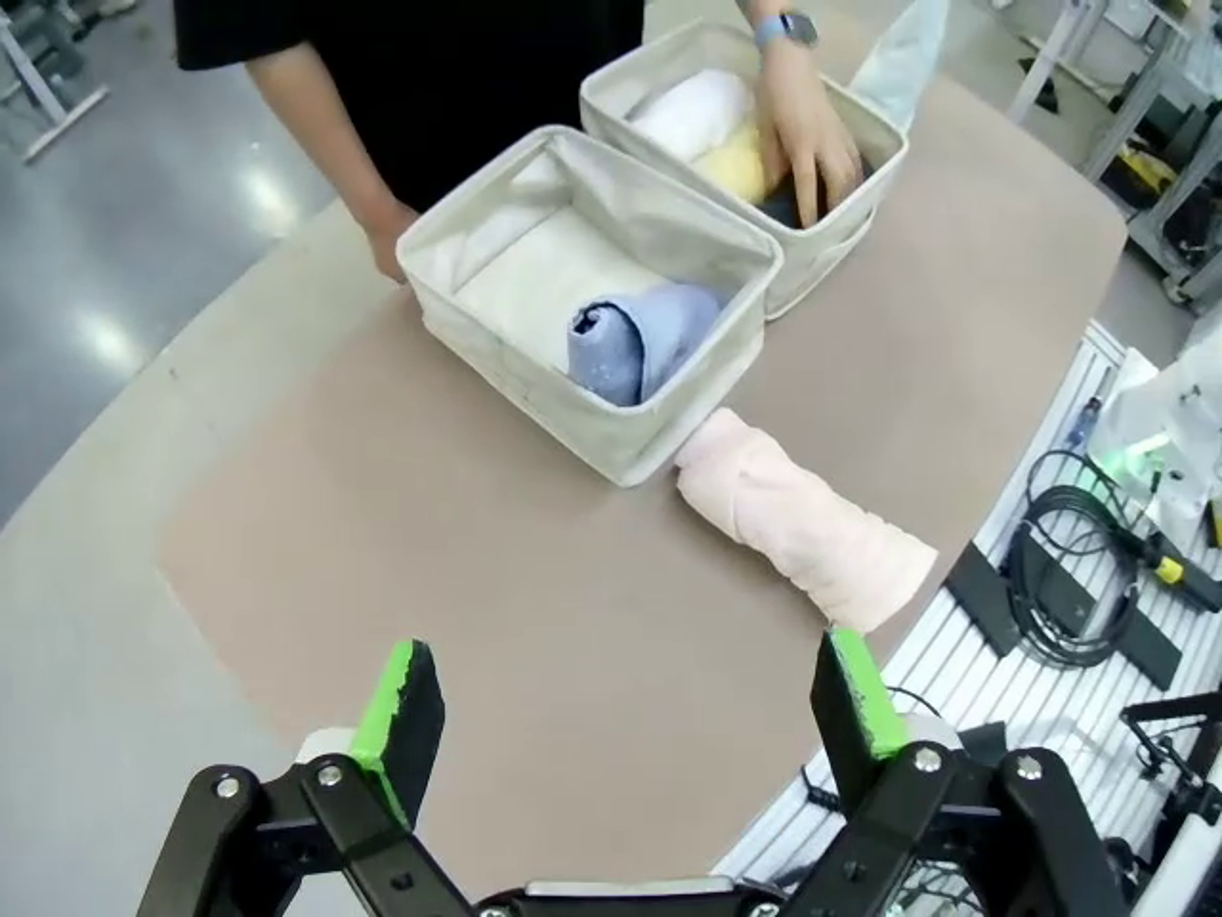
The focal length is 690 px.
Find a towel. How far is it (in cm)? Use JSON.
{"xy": [860, 568], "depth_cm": 51.4}
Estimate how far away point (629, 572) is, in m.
0.589
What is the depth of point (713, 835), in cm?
51.3
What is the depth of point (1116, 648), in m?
0.687
